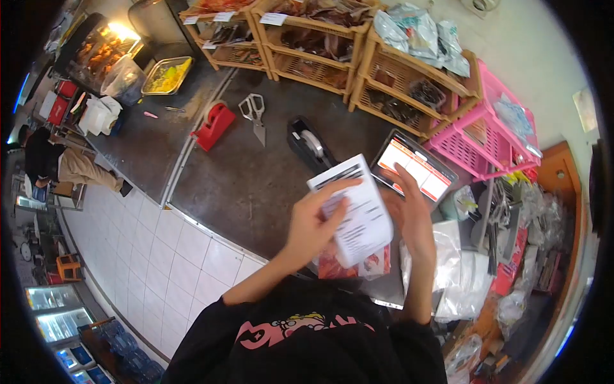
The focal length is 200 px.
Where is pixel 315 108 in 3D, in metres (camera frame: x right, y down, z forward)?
(0.032, -0.278, 0.636)

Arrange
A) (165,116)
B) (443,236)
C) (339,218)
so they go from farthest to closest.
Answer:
1. (165,116)
2. (443,236)
3. (339,218)

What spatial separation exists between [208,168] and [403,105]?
2.297 ft

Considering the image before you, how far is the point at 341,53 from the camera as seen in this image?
459 millimetres

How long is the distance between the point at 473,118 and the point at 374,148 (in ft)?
1.216

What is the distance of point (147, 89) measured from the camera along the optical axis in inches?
25.93

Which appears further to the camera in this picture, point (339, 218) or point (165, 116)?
point (165, 116)

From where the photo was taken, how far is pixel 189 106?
647mm

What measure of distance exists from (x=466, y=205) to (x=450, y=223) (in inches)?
3.89

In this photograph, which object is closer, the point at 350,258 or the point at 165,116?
the point at 350,258

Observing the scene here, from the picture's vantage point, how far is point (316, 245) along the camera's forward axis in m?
0.249

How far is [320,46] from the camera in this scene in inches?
18.02

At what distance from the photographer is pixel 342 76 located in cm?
56.4

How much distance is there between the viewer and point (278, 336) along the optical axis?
197 millimetres

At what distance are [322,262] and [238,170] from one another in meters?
0.380

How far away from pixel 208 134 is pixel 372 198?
0.555 m

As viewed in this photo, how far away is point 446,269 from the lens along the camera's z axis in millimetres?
506

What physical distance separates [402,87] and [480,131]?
0.278m

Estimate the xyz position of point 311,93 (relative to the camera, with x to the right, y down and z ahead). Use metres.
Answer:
(0.018, -0.338, 0.637)

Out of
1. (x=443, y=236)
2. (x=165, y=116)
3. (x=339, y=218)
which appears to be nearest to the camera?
(x=339, y=218)

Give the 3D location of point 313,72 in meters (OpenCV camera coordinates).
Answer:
(0.023, -0.427, 0.627)

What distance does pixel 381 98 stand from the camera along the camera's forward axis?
1.966ft
